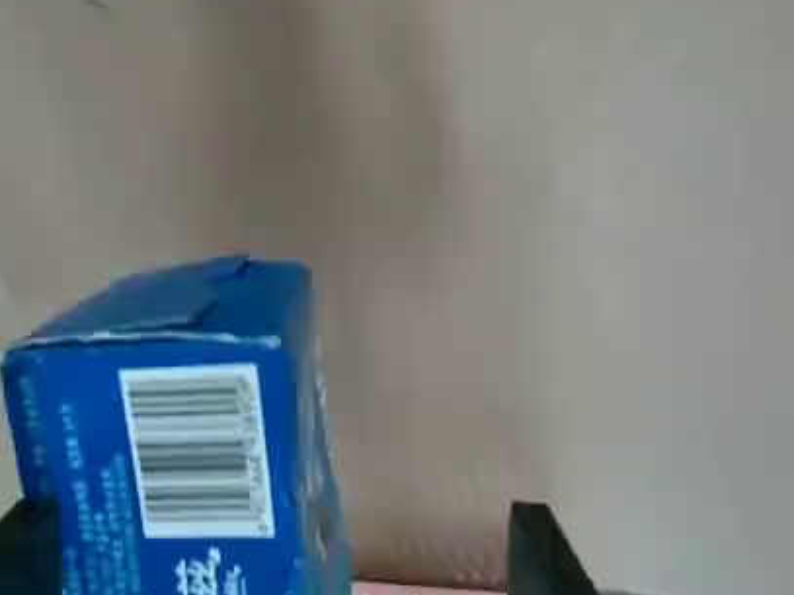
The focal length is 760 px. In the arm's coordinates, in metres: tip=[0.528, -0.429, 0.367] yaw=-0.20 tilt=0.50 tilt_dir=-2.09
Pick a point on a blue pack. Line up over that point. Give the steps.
Blue pack: pixel (164, 404)
Going straight down, the gripper lands at: (291, 513)
Gap right in the image ≈ -0.022 m
Gap up in the image ≈ 0.031 m
Image right, in the arm's axes = (cos(yaw), sin(yaw)) = (cos(-0.20), sin(-0.20)) = (0.980, -0.199)
Image up, in the arm's axes = (-sin(yaw), cos(yaw)) = (0.199, 0.980)
Move = gap right × image right + gap up × image up = -0.022 × (0.980, -0.199) + 0.031 × (0.199, 0.980) = (-0.015, 0.035) m
New position = tip + move = (0.528, -0.429) + (-0.015, 0.035) = (0.513, -0.394) m
Distance to move = √((-0.015)² + 0.035²) = 0.038 m
Already lined up (within 0.02 m)? 0.038 ≥ 0.02, so no
